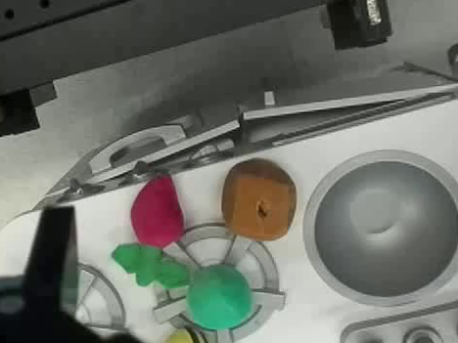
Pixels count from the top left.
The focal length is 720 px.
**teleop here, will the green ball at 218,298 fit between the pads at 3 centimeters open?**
No

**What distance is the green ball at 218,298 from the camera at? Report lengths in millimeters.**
706

